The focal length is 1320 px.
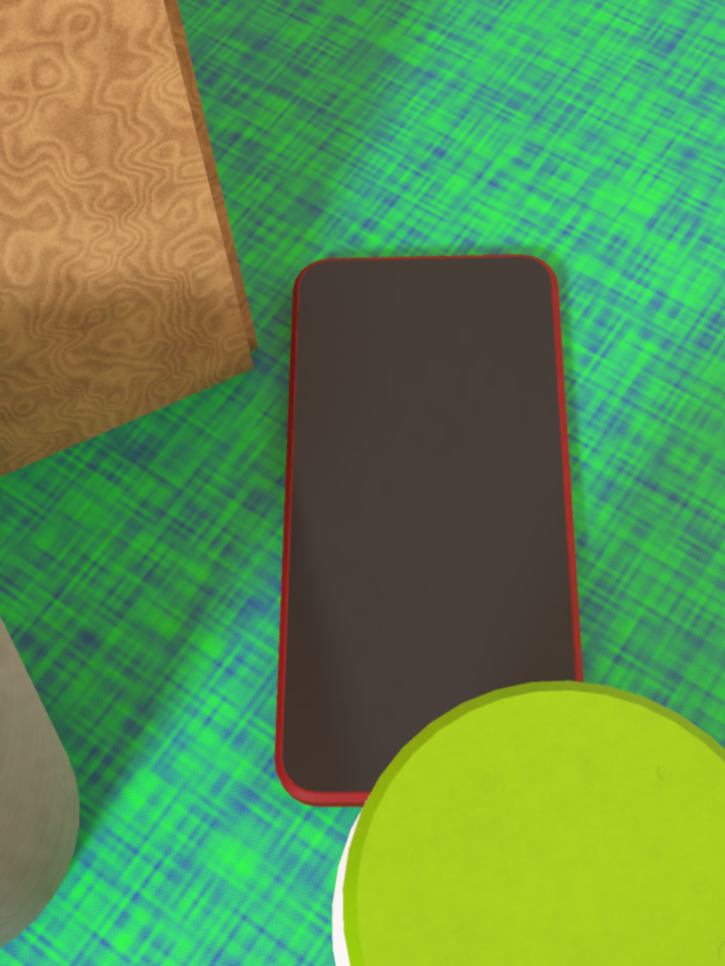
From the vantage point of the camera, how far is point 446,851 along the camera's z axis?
17.4cm

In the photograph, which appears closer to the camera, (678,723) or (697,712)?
(678,723)

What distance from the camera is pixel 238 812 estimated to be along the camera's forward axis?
0.990 ft

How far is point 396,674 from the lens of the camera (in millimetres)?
305

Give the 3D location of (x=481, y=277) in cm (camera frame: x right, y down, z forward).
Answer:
(3.2, -5.5, 35.1)

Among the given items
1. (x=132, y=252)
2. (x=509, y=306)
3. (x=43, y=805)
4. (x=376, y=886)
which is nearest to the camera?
(x=376, y=886)

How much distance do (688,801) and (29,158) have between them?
0.17 m

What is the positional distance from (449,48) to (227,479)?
15.5 centimetres

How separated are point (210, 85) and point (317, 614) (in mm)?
175

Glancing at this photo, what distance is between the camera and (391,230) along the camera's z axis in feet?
1.21

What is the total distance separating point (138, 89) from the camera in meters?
0.25

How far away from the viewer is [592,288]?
1.174 ft

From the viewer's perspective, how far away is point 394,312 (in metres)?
0.35

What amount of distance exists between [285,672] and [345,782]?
29 millimetres

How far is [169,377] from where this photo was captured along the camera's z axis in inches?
13.31

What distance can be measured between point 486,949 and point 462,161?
25.9 centimetres

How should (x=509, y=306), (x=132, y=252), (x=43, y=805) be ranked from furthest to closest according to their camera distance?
(x=509, y=306)
(x=132, y=252)
(x=43, y=805)

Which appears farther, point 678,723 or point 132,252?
point 132,252

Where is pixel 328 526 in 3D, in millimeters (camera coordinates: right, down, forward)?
(-8, 11, 322)

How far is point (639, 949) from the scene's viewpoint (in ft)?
0.55

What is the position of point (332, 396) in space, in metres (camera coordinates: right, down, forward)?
(-0.008, -0.022, 0.338)

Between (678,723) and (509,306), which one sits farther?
(509,306)

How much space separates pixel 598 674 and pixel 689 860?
140 millimetres
